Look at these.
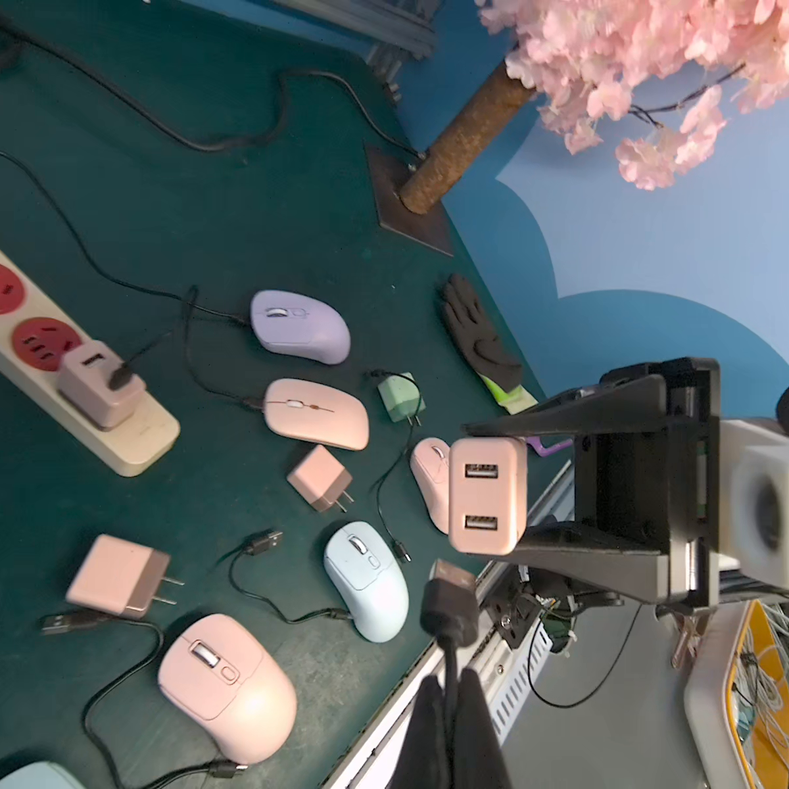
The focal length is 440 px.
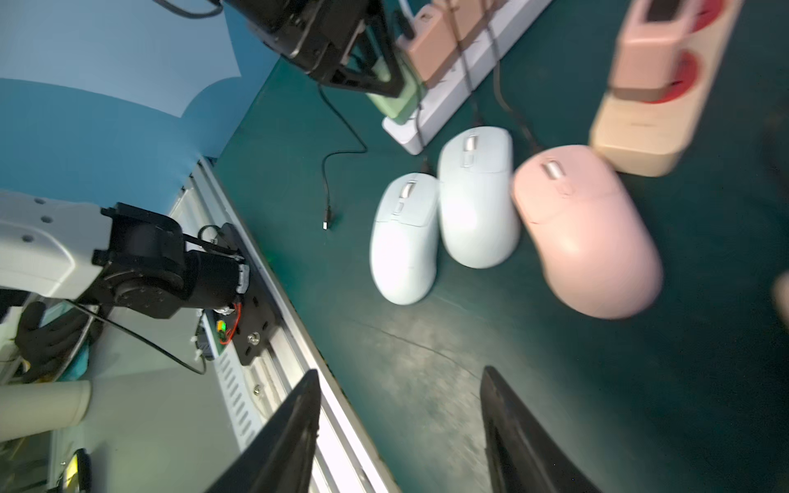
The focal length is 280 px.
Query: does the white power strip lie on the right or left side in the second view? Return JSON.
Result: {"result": "right"}
